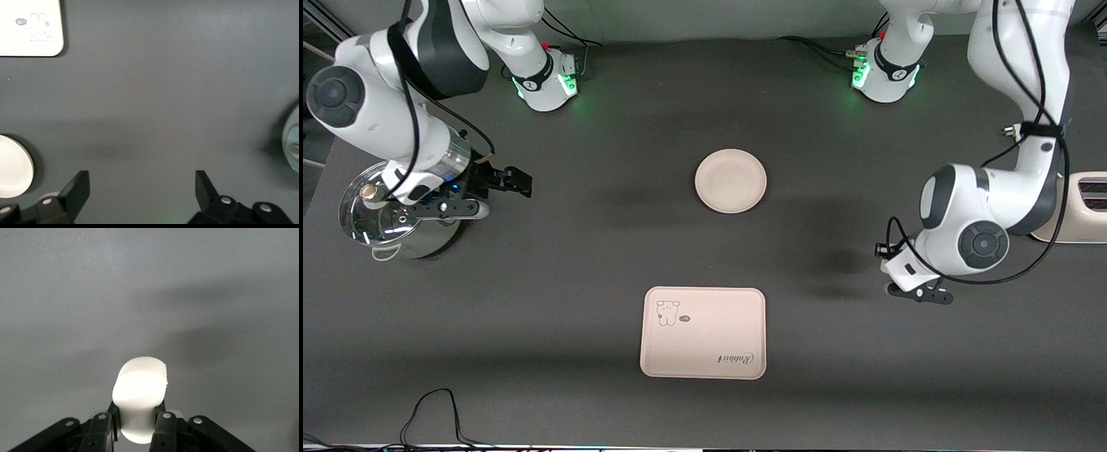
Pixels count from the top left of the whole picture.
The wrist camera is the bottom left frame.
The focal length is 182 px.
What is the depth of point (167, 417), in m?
0.116
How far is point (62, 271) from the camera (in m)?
0.243
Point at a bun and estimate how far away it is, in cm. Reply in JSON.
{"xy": [139, 393], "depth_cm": 13.1}
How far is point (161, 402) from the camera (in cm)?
13.8
